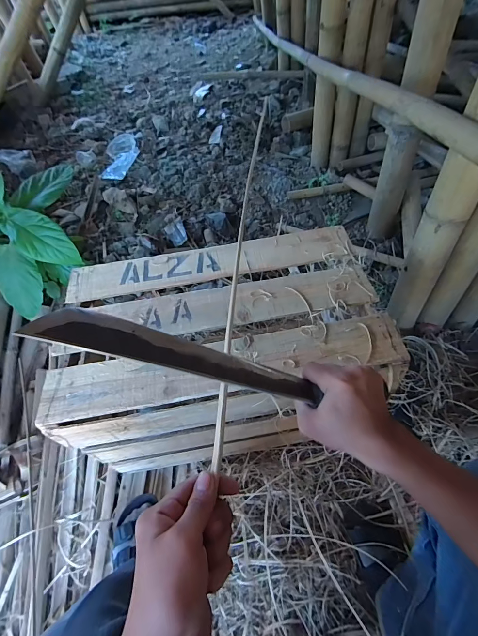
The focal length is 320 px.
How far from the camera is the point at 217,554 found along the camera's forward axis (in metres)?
0.248

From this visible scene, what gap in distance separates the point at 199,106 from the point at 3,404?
1.950 metres

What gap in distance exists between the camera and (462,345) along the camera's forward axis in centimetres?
89.2

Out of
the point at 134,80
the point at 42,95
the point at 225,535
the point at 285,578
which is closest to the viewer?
the point at 225,535

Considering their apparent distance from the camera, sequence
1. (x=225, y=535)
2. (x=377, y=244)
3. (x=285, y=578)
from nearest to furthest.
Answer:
(x=225, y=535) < (x=285, y=578) < (x=377, y=244)

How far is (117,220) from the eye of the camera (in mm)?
1386

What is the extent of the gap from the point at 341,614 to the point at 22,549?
66.1 centimetres

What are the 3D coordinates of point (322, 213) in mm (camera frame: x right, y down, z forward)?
(343, -430, 1318)

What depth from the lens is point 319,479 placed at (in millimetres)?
717

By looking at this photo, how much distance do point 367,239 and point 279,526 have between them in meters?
1.010

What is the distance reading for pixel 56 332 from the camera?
0.797ft

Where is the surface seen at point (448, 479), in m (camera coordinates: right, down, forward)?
(0.192, 0.149, 0.294)

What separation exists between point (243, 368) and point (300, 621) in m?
0.568

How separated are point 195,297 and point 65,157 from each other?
1568 mm

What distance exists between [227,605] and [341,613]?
214 millimetres

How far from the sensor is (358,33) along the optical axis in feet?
3.623

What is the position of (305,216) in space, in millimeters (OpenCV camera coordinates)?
(273, -421, 1326)

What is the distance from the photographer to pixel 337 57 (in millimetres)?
1168

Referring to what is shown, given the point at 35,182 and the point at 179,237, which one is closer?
the point at 35,182

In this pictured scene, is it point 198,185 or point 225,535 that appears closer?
point 225,535

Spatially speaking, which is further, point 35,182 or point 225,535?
point 35,182

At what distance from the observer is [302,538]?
0.648 m

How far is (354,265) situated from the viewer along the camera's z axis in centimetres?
62.1
